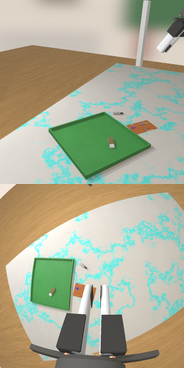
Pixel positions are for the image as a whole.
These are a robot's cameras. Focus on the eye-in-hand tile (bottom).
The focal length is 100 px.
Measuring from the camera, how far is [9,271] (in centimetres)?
48.2

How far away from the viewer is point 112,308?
38.1 centimetres

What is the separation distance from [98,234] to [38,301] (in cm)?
40.1

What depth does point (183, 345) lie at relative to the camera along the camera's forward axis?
3.099 feet

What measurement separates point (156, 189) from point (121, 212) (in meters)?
1.946

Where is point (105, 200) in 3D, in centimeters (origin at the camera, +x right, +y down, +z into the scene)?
(19.1, -121.6, 133.6)

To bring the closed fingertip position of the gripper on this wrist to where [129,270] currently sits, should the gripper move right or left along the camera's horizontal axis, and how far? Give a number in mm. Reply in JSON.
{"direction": "right", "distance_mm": 139}

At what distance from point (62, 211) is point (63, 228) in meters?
1.352

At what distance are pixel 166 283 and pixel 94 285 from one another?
1.003 ft

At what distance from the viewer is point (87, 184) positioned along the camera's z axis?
1.426m

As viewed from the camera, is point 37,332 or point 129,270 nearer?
point 129,270

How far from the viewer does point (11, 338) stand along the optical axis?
4.722 ft

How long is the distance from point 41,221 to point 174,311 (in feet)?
6.686

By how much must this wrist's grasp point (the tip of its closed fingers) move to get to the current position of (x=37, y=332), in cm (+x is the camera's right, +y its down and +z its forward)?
(-29.2, 26.2, 26.3)

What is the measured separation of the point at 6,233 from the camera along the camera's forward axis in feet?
5.417

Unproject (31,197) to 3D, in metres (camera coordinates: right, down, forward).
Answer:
(-1.459, -1.821, 1.638)

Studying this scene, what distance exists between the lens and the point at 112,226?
407mm

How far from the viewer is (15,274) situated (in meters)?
0.470

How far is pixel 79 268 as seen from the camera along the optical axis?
0.413 meters

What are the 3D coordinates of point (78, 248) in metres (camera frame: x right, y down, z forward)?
(-0.060, -0.117, 0.422)

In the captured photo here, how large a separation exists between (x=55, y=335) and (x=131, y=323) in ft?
1.134

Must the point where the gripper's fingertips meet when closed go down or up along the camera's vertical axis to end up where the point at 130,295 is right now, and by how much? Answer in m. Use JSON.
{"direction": "down", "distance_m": 0.053}
